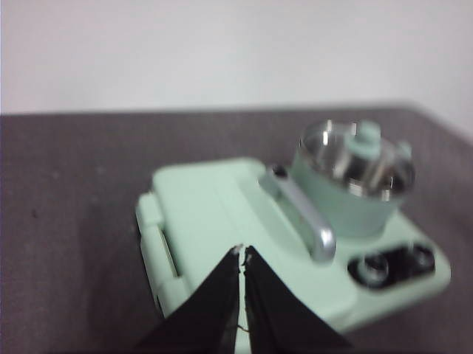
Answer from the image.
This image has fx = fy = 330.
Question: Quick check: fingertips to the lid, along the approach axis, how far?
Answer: 12.5 in.

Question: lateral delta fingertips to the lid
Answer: 5.5 in to the right.

